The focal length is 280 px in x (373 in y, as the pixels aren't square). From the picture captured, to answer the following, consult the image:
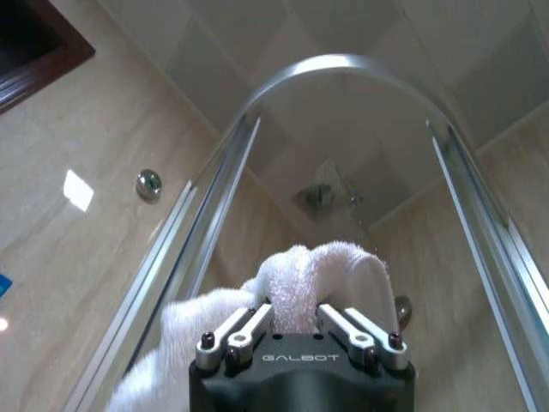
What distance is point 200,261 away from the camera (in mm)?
560

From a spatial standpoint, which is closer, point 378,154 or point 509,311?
point 509,311

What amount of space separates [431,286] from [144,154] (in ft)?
3.999

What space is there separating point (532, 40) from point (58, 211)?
165.0 centimetres

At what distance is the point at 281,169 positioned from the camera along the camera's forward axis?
1474 millimetres

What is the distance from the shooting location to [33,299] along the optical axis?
28.11 inches

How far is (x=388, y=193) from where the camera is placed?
1.415m

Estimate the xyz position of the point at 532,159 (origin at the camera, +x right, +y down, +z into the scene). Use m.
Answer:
(0.960, -0.143, 1.045)

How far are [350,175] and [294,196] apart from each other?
31.2cm

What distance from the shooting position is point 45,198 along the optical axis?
82.5 cm

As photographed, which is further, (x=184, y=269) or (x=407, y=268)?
(x=407, y=268)

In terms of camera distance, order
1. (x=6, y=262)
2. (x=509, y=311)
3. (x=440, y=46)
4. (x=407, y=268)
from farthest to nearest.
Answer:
(x=407, y=268) → (x=440, y=46) → (x=6, y=262) → (x=509, y=311)

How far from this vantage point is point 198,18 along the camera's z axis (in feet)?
3.952

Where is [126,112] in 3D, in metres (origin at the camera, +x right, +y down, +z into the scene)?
(-0.618, -0.298, 1.137)

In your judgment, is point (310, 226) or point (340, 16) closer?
point (340, 16)

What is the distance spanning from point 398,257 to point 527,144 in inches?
23.11

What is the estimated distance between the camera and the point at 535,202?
971mm

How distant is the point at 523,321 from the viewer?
1.548 feet

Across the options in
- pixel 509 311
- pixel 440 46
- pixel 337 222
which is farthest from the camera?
pixel 337 222

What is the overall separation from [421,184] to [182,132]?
116.6 centimetres

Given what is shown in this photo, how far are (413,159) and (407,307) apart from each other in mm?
515

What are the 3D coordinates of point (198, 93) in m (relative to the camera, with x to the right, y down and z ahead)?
(-0.389, -0.429, 1.374)

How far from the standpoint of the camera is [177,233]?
3.426 feet
